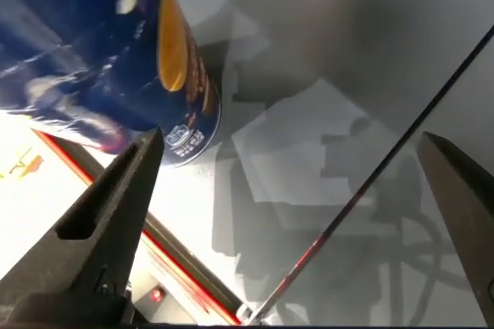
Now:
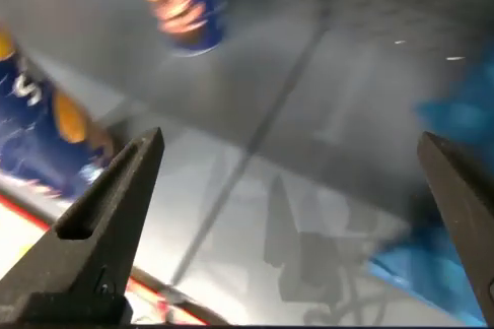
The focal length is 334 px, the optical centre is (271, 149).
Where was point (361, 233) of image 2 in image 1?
out of view
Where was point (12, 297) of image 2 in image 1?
on the gripper
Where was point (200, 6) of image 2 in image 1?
out of view
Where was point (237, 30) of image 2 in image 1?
out of view
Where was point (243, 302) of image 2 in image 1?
out of view
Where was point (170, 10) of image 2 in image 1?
out of view
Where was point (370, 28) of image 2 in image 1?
out of view
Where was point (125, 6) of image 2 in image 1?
out of view
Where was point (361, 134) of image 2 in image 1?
out of view
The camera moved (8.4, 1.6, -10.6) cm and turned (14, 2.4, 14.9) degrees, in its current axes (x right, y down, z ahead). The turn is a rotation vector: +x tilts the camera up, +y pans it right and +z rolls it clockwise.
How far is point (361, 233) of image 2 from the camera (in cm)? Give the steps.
Match in image 1: out of view, so can't triangulate
Estimated depth ≈ 26.8 cm
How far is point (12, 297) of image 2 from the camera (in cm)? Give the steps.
Match in image 1: it moves with the camera, so can't triangulate
Estimated depth ≈ 6.1 cm
